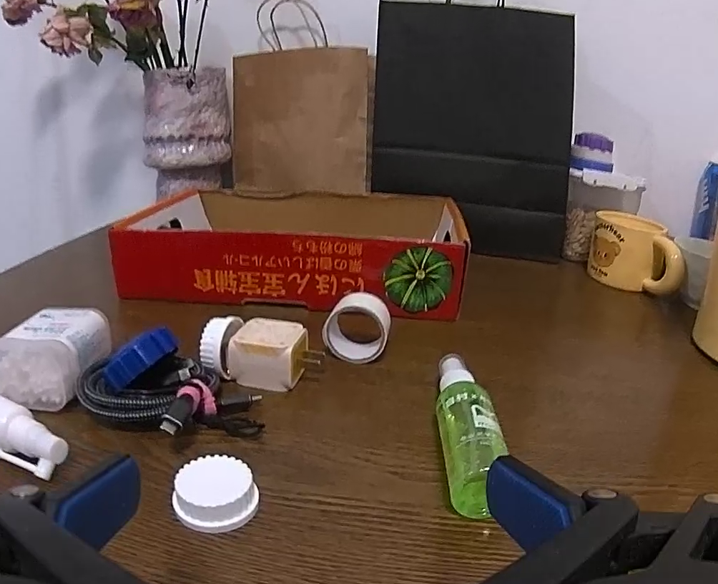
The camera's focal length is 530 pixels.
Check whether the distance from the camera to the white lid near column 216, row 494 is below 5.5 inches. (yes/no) no
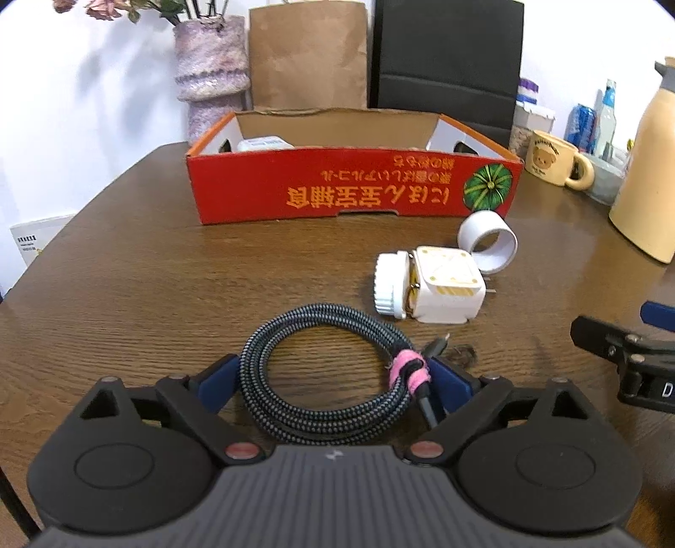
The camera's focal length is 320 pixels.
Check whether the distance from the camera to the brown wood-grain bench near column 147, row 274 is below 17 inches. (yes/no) yes
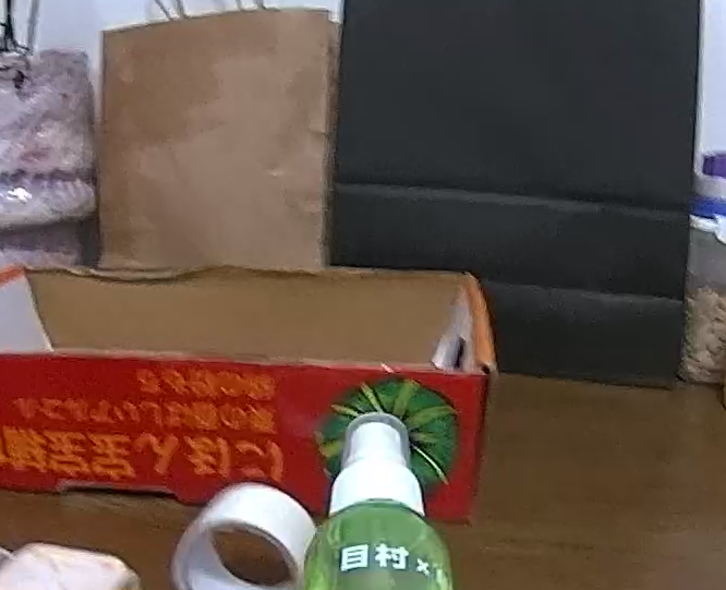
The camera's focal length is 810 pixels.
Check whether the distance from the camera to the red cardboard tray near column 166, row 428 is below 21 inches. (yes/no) yes
